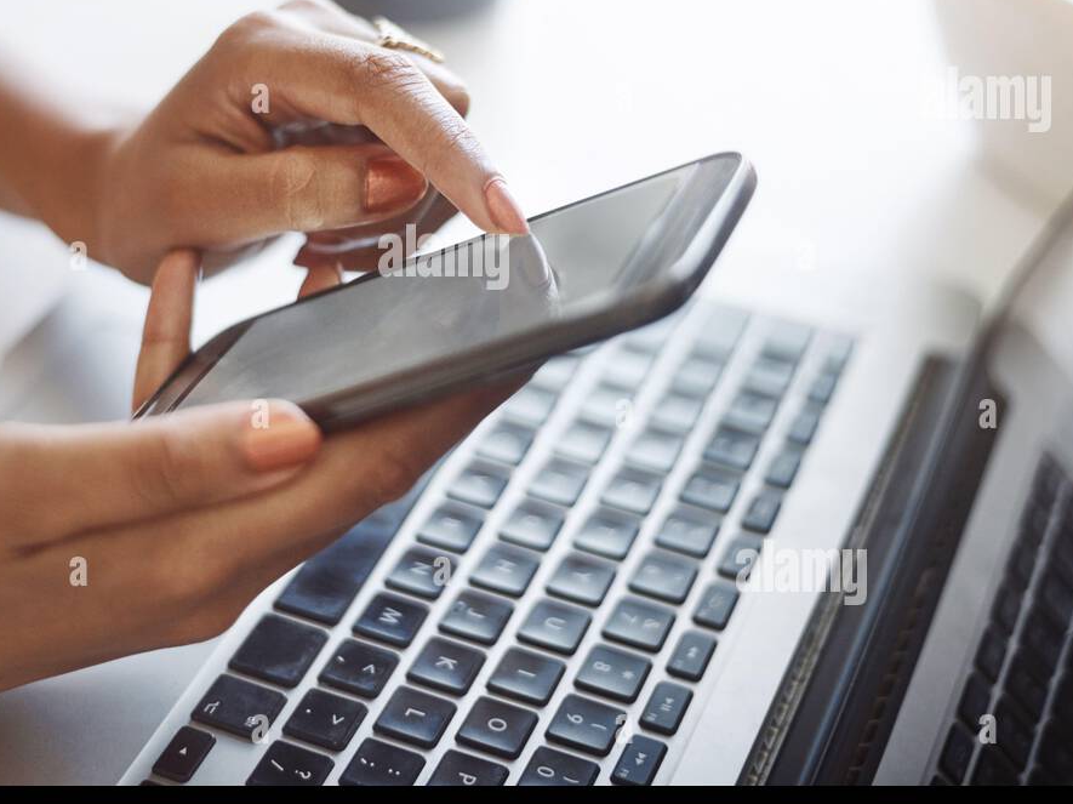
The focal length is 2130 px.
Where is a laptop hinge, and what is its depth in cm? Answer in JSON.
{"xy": [899, 593], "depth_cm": 46.8}
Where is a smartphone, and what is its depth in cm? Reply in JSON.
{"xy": [477, 304], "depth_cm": 43.1}
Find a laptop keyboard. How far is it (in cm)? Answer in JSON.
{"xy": [534, 574], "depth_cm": 47.0}
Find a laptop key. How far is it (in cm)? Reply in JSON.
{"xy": [279, 651], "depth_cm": 44.9}
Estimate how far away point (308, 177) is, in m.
0.501
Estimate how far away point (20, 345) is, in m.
0.534
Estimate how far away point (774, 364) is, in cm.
52.8
